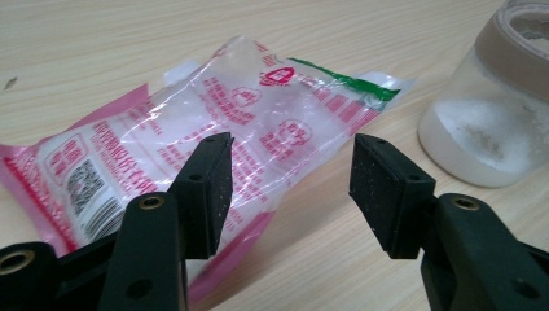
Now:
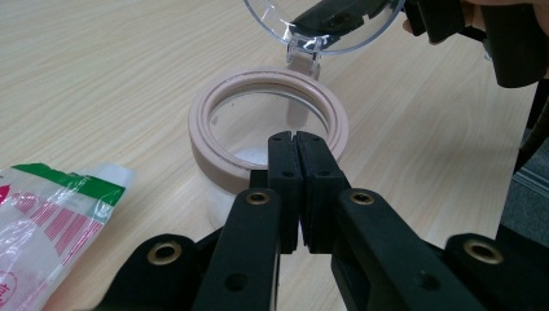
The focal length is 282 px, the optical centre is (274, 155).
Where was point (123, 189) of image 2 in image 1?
[395, 91]
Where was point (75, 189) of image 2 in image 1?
[347, 83]
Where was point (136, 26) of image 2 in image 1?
out of view
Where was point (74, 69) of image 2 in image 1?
[297, 12]
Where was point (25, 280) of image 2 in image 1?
[319, 131]
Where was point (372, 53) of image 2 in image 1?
out of view
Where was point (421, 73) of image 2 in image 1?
out of view
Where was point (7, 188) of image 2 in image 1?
[292, 69]
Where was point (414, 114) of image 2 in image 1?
out of view
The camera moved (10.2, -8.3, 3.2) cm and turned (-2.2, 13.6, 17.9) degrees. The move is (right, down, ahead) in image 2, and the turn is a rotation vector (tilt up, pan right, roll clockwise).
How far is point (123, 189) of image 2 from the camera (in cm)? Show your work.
Same point in image 1: (395, 91)
Lens distortion: small
Without the rotation = (395, 91) rotated by (2.2, -13.6, -17.9) degrees = (298, 61)
Parallax in x = 298 - 123 = 175 px
Pixels from centre = 298 - 274 = 24 px
Depth = (focal length × move right - pixels from centre × move ahead) / parallax = (282 × 10.2 - 24 × 3.2) / 175 = (2876.4 - 76.8) / 175 = 2799.6 / 175 = 16.0 cm
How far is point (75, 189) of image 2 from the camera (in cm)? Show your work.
Same point in image 1: (347, 83)
Lens distortion: small
Without the rotation = (347, 83) rotated by (2.2, -13.6, -17.9) degrees = (253, 65)
Parallax in x = 253 - 75 = 178 px
Pixels from centre = 253 - 274 = -21 px
Depth = (focal length × move right - pixels from centre × move ahead) / parallax = (282 × 10.2 - (-21) × 3.2) / 178 = (2876.4 - (-67.2)) / 178 = 2943.6 / 178 = 16.5 cm
